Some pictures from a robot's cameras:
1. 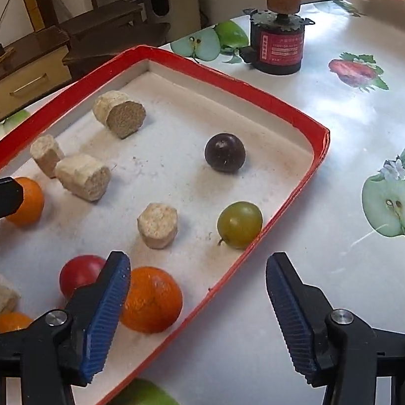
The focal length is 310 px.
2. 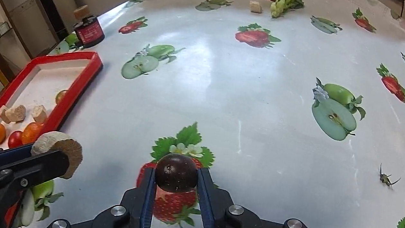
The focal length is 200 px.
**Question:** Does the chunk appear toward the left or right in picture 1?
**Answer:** left

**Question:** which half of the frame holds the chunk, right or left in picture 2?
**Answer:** left

